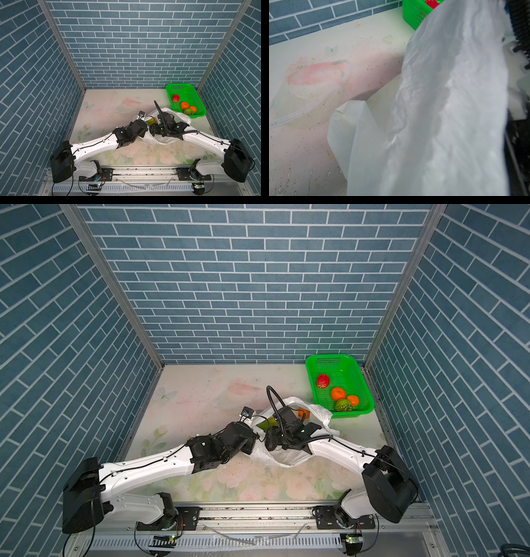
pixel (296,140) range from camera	0.231 m.
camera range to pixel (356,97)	0.299 m.
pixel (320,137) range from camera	0.241 m.
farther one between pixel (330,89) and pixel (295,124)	Pixel (330,89).
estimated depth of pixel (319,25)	0.434 m.
